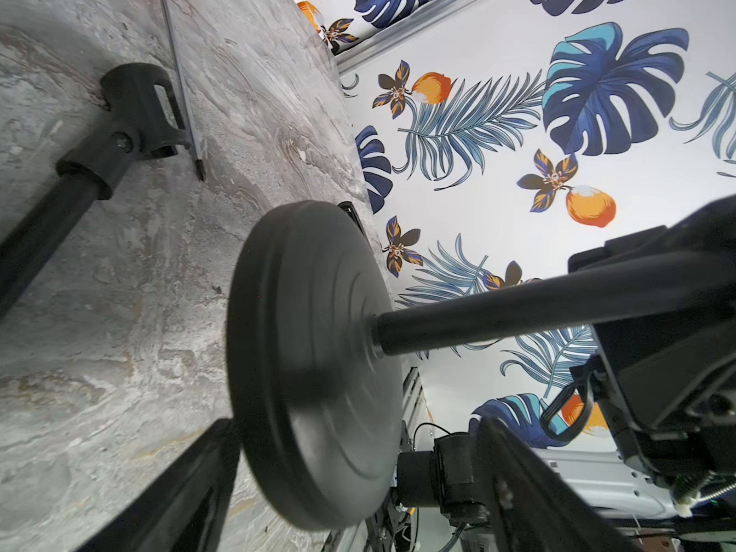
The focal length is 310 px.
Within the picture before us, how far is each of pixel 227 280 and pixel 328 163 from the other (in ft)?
1.054

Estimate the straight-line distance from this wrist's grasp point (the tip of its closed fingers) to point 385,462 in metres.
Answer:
0.031

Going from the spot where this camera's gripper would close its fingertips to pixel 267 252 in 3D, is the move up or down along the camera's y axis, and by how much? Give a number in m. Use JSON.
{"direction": "up", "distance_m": 0.052}

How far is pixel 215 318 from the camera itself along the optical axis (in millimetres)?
232

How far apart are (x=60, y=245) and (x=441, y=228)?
26.27 inches

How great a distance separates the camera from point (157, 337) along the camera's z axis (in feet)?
0.620

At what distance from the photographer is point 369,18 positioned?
2.147 feet

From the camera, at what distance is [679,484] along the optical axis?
0.160 metres

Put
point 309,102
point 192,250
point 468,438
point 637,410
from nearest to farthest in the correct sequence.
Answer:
point 637,410 → point 192,250 → point 468,438 → point 309,102

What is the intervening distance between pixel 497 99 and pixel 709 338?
0.695 m

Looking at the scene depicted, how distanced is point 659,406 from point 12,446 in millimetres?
263

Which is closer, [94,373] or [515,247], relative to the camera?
[94,373]

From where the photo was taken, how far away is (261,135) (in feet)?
1.118

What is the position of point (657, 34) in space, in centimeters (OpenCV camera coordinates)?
(54.1, -42.4, 57.2)

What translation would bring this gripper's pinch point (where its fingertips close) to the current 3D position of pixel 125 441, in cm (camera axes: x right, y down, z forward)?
(-12.6, 3.6, 6.6)

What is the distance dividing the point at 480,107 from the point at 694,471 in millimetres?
691

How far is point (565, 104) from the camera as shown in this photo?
24.66 inches

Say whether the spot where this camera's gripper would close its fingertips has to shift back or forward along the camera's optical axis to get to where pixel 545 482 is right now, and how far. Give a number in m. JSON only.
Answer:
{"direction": "back", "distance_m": 0.028}

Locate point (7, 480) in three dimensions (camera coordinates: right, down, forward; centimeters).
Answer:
(-14.4, 7.6, 12.3)

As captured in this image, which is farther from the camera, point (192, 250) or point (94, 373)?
point (192, 250)

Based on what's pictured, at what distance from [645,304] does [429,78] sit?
74.9 centimetres

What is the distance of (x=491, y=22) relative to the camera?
0.656 m

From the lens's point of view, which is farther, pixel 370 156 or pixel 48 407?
pixel 370 156

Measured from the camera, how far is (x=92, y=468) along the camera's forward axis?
14.9 cm

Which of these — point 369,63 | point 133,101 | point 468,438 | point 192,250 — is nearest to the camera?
point 133,101

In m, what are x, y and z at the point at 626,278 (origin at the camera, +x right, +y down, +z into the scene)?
(0.086, 0.000, 0.105)

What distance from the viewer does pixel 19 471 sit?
0.416ft
